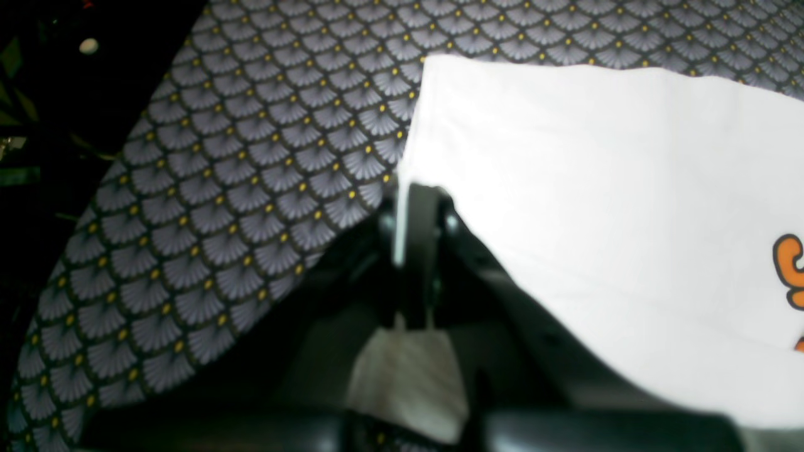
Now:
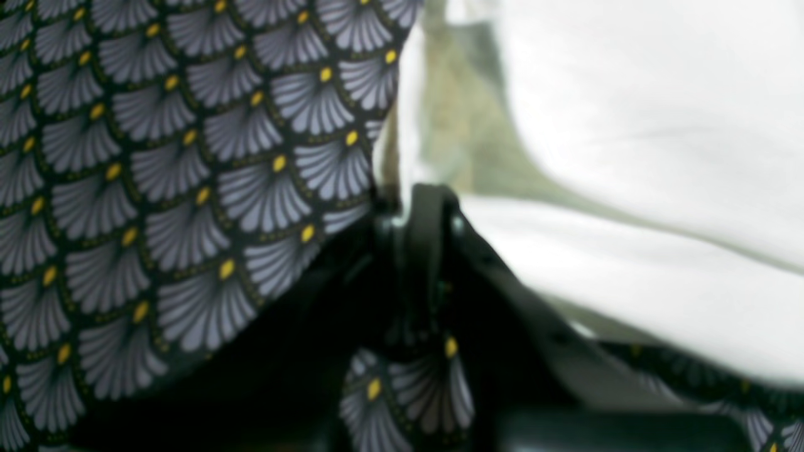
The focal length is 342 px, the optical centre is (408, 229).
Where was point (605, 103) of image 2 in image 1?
hidden
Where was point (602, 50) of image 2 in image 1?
hidden
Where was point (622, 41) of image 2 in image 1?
hidden
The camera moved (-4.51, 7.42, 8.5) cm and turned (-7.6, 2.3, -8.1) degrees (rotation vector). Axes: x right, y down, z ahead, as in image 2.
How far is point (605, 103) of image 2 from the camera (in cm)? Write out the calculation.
In image 1: hidden, so can't triangulate
Depth: about 12.7 cm
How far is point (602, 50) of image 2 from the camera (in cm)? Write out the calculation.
In image 1: hidden, so can't triangulate
Depth: about 13.2 cm
